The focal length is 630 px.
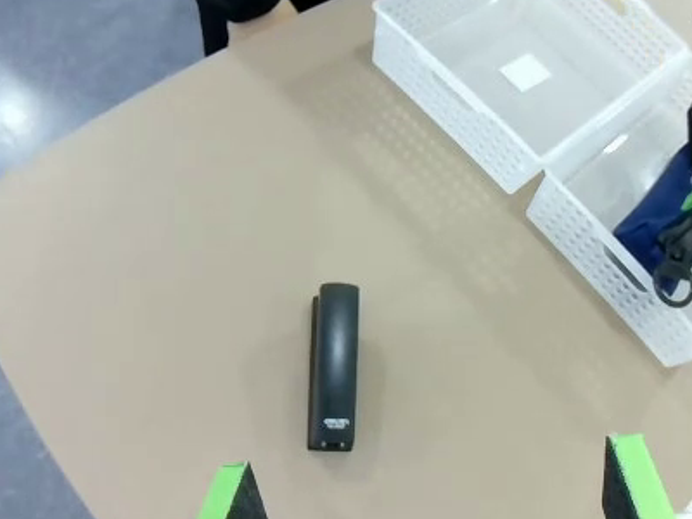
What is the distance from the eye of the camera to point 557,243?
53.9 cm

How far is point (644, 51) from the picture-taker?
0.633 metres

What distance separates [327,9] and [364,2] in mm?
43

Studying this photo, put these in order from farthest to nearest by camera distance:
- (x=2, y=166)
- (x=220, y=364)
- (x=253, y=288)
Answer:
1. (x=2, y=166)
2. (x=253, y=288)
3. (x=220, y=364)

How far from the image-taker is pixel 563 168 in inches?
20.95

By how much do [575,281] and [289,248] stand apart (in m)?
0.252

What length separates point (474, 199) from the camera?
0.553 metres

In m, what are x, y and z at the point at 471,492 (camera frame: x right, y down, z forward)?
(0.094, 0.175, 0.443)

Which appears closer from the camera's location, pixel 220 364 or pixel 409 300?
pixel 220 364

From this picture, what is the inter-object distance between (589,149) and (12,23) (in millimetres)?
1877

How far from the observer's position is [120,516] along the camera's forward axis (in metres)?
0.401

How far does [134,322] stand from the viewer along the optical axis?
0.463 metres

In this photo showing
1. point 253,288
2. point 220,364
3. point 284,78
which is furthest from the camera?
point 284,78

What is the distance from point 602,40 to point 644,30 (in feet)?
0.188

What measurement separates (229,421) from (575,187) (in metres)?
0.382

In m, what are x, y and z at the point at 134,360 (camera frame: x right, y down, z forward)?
(-0.160, 0.075, 0.451)

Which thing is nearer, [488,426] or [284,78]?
[488,426]

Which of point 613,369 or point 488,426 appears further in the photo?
point 613,369

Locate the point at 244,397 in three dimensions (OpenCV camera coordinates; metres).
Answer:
(-0.075, 0.101, 0.452)

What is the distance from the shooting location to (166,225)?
501 mm

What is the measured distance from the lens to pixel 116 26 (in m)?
1.766

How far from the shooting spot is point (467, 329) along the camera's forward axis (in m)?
0.499

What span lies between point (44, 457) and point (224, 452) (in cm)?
102.3
